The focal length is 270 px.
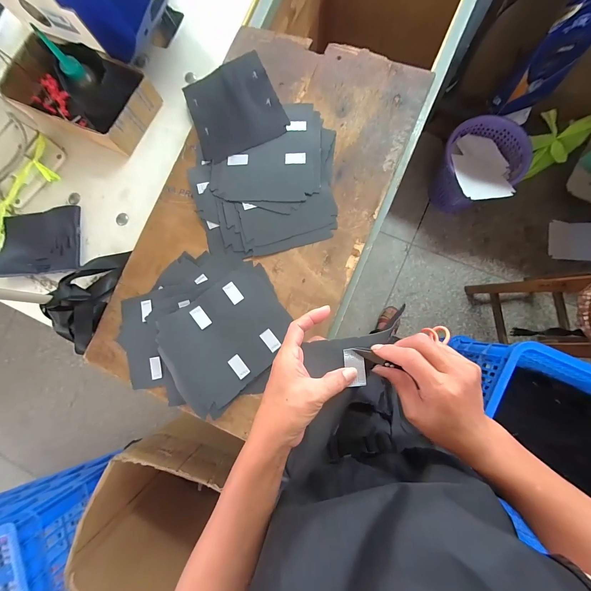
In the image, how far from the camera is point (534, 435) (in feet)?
2.762

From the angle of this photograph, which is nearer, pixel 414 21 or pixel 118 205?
pixel 118 205

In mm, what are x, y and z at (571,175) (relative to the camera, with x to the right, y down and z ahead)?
(1147, -500, 1138)

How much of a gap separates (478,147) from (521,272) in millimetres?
584

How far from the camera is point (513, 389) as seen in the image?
879mm

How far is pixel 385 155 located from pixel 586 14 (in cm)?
88.4

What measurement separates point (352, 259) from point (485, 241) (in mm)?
1054

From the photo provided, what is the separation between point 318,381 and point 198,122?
1.794 feet

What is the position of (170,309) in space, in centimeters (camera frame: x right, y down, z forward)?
(-21.6, 2.5, 47.2)

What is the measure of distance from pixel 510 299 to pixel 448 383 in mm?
1304

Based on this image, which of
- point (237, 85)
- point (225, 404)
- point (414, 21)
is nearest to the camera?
point (225, 404)

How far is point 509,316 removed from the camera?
4.057 feet

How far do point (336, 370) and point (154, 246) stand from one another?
0.427 metres

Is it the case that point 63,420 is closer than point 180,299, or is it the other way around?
point 180,299

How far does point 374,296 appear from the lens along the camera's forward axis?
126.4 centimetres

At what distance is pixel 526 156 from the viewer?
3.463 feet

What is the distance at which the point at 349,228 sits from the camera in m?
0.486

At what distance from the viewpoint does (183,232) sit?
511mm

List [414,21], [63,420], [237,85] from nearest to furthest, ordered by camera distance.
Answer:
[237,85], [414,21], [63,420]

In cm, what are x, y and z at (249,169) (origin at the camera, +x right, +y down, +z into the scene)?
(-8.2, -22.8, 49.6)

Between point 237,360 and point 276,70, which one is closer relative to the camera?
point 237,360

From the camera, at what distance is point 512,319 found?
48.40 inches

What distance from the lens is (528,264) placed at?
1295mm
